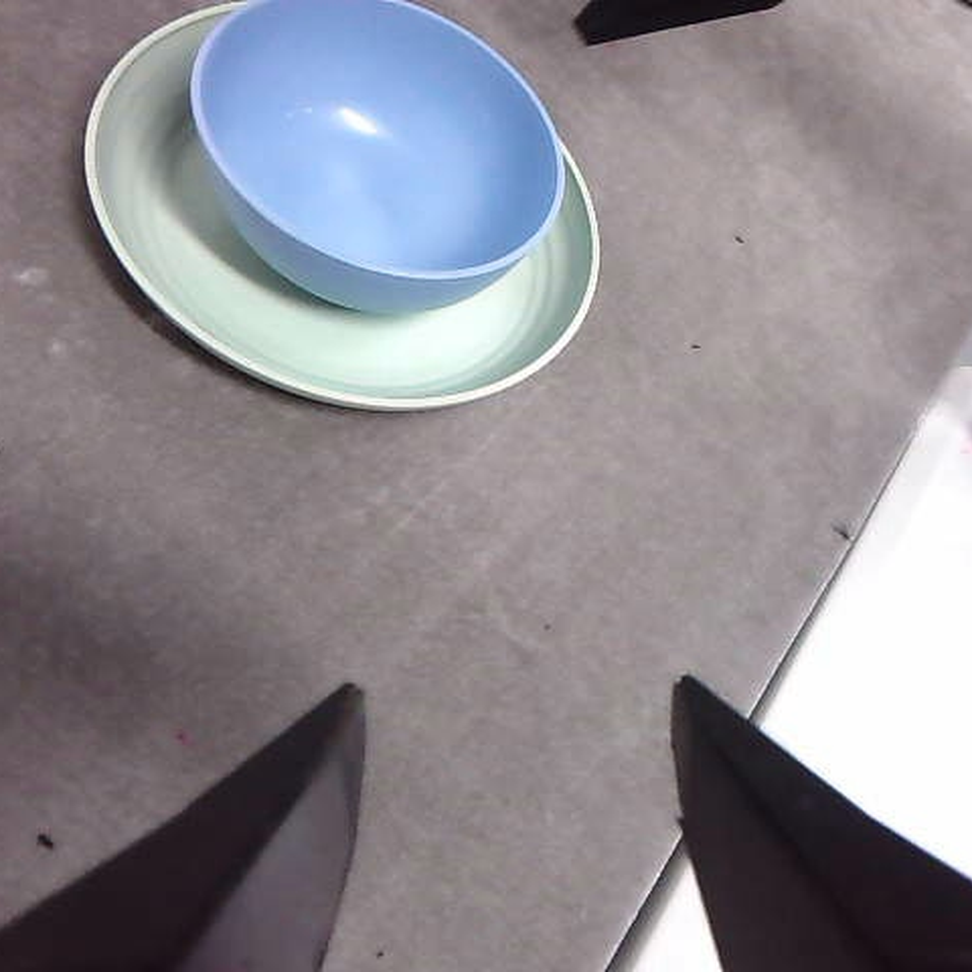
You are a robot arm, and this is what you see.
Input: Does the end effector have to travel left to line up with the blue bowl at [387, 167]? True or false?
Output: True.
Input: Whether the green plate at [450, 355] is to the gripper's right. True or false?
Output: False.
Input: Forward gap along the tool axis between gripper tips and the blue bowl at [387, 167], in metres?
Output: ~0.317m.
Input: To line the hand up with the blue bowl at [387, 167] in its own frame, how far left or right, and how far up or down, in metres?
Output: Left by 0.059m / up by 0.061m.
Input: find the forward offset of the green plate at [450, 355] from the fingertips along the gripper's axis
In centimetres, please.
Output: ~26.2cm.
